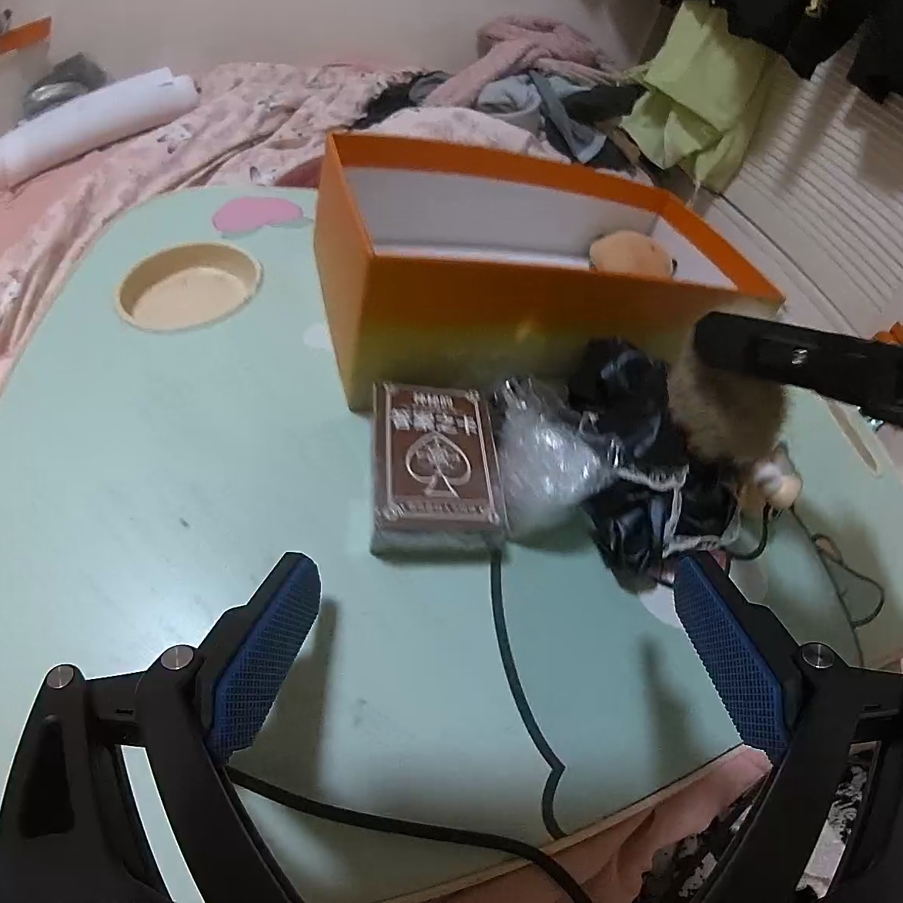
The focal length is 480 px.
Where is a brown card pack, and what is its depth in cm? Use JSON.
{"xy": [434, 473], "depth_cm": 13.6}
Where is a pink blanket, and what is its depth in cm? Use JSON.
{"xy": [259, 126], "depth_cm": 63.0}
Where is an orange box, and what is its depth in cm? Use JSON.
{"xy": [456, 272], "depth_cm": 14.0}
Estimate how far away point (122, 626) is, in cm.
9.2
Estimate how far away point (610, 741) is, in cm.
11.5
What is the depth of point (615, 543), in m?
0.159
